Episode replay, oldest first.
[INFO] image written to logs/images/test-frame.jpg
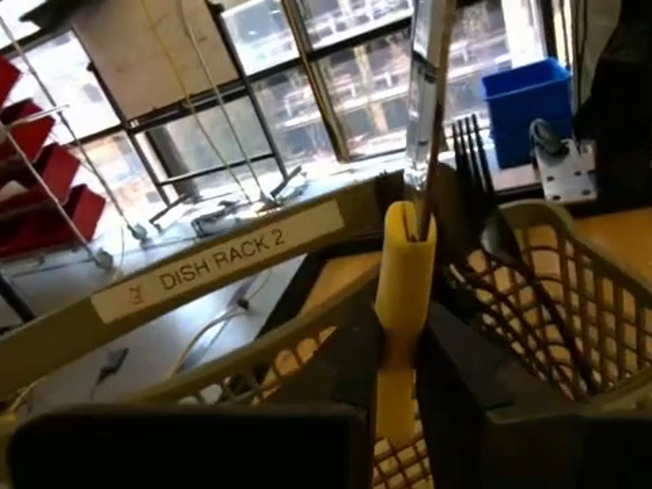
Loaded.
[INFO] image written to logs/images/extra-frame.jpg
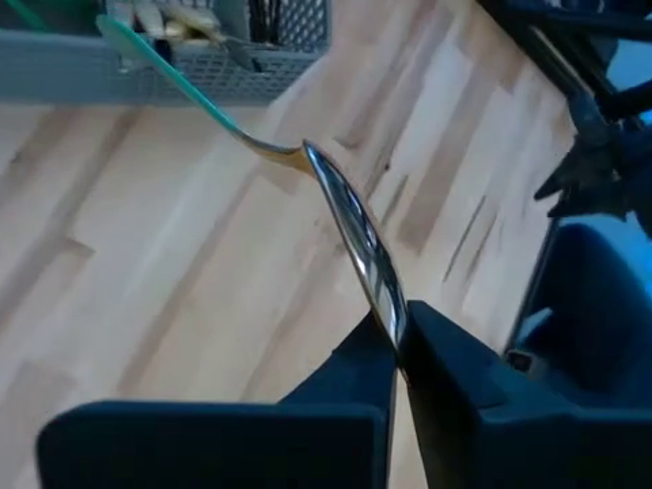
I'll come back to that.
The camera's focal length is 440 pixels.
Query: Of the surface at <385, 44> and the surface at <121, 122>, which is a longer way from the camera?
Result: The surface at <385, 44>
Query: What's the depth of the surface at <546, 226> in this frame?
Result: 0.64 m
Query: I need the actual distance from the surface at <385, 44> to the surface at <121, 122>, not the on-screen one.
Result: 0.31 m
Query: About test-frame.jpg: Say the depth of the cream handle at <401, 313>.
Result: 0.09 m
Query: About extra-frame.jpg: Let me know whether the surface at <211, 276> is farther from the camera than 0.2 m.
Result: Yes
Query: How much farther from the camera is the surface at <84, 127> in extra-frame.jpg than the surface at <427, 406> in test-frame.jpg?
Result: 0.30 m
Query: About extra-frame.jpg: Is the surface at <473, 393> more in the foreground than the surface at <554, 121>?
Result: Yes
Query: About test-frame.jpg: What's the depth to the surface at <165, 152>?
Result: 3.50 m
